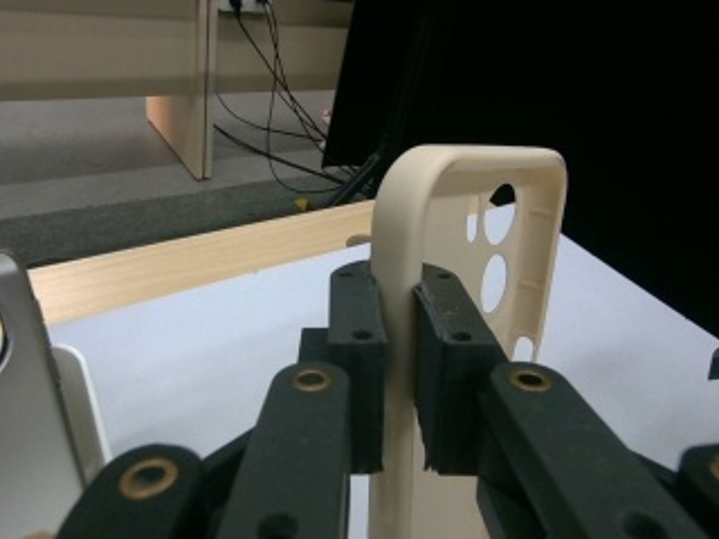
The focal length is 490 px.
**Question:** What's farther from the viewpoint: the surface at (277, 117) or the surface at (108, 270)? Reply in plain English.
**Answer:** Comparing the surface at (108, 270) and the surface at (277, 117), the more distant object is the surface at (277, 117).

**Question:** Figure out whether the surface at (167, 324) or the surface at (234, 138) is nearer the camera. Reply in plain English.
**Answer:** Of the surface at (234, 138) and the surface at (167, 324), the one in front from the camera's view is the surface at (167, 324).

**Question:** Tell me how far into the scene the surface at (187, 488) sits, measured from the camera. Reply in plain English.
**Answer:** The z-distance from the camera to the surface at (187, 488) is 55 millimetres.

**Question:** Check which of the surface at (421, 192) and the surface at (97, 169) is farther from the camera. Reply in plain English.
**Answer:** For the surface at (421, 192) versus the surface at (97, 169), the deeper object is the surface at (97, 169).

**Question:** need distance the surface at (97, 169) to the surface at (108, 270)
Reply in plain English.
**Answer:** The direct distance between the surface at (97, 169) and the surface at (108, 270) works out to 1518 millimetres.

